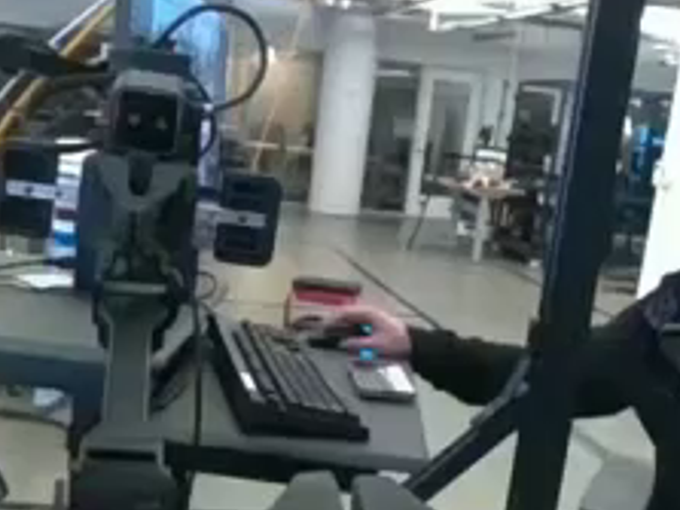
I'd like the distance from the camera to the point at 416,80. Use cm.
463.8 cm
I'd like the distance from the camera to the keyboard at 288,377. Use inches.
50.4 in
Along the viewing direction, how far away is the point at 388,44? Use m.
4.603 m
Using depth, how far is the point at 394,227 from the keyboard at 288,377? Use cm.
368.3 cm
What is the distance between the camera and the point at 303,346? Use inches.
56.6 in
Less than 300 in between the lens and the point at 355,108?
Yes
